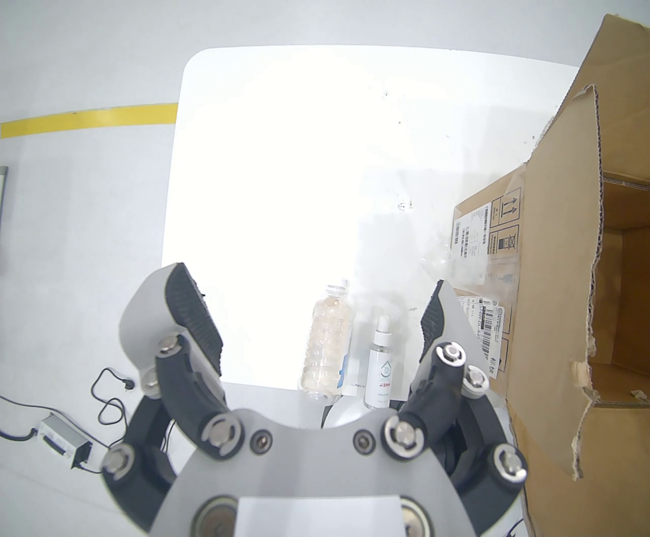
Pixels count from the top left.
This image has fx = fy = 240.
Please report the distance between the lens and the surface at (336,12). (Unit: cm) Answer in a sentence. The camera sees the surface at (336,12) at a depth of 103.3 centimetres.
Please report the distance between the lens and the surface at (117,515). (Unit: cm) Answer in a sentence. The camera sees the surface at (117,515) at a depth of 101.7 centimetres.
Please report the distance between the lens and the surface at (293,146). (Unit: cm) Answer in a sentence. The camera sees the surface at (293,146) at a depth of 40.7 centimetres.
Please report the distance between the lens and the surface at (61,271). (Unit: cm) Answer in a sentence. The camera sees the surface at (61,271) at a depth of 109.3 centimetres.
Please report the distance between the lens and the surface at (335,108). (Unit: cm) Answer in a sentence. The camera sees the surface at (335,108) at a depth of 40.2 centimetres.
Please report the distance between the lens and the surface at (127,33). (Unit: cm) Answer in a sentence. The camera sees the surface at (127,33) at a depth of 110.4 centimetres.
